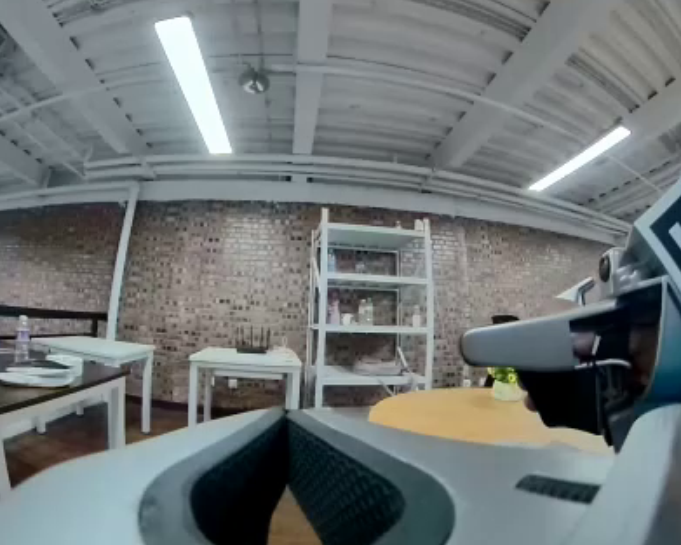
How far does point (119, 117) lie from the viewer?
1.67 meters

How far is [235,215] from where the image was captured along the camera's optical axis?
2700 millimetres

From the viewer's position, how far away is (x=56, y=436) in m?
1.04

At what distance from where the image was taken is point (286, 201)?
285.8 cm

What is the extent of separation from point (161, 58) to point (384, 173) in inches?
92.15

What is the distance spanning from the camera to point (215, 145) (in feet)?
5.70

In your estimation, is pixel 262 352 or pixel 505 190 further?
pixel 505 190

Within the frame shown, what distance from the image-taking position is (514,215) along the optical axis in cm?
374.7

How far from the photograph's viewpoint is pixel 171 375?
2.23m

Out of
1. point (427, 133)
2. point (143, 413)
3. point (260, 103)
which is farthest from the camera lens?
point (427, 133)

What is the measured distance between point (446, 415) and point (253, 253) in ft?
7.65

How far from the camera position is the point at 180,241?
248.1 cm

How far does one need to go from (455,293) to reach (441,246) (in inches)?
23.60

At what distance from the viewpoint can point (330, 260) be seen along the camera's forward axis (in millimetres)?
2357

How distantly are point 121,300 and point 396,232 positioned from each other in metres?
2.91

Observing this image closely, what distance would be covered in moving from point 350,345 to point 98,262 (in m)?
2.97

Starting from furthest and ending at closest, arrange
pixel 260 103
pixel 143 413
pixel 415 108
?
pixel 415 108 > pixel 260 103 > pixel 143 413

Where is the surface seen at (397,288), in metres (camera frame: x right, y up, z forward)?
(0.644, -0.173, 3.001)

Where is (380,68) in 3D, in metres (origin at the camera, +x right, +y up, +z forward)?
(0.395, 1.622, 1.856)

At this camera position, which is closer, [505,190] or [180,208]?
[180,208]

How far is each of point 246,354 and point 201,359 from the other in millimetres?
451

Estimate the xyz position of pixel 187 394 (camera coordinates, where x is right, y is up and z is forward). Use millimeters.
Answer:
(-1519, -1285, 2250)

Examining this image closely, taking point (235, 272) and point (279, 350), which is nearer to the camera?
point (279, 350)
